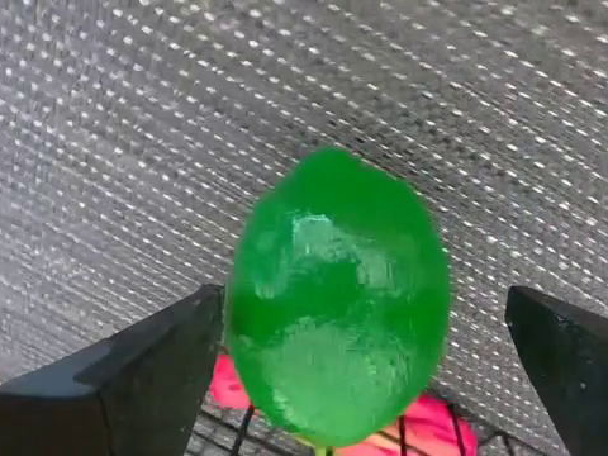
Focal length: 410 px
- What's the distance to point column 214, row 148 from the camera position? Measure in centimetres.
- Approximately 15.3cm
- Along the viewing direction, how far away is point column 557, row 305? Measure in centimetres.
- Approximately 8.7cm
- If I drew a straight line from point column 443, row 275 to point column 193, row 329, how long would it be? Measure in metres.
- Approximately 0.066m
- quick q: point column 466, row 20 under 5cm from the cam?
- Nope
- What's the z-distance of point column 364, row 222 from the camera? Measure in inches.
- Approximately 4.0in
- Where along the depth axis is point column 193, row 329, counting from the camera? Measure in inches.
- Approximately 3.5in
